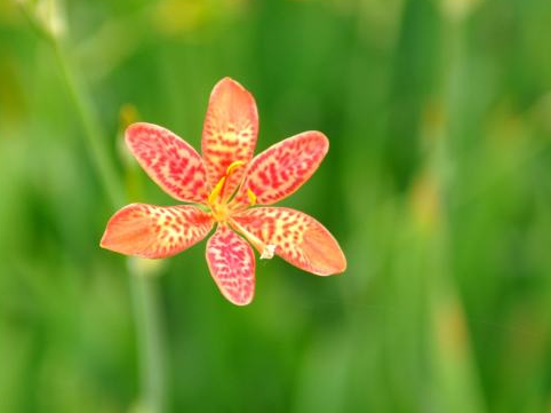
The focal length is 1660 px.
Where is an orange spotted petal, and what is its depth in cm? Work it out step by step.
Pixel: (229, 132)
Edge pixels: (222, 196), (233, 80)
Apparent size = √((233 − 222)² + (196 − 80)²) = 117 px
Actual size ≈ 2.5 cm
Distance from the camera = focal length × actual size / apparent size = 1660 × 2.5 / 117 = 35.5 cm
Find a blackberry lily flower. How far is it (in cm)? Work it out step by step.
Pixel: (226, 197)
Edge pixels: (126, 144), (341, 249)
Apparent size = √((341 − 126)² + (249 − 144)²) = 239 px
Actual size ≈ 5.0 cm
Distance from the camera = focal length × actual size / apparent size = 1660 × 5.0 / 239 = 34.7 cm
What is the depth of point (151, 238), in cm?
33.3
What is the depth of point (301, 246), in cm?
34.0
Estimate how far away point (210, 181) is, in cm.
36.5
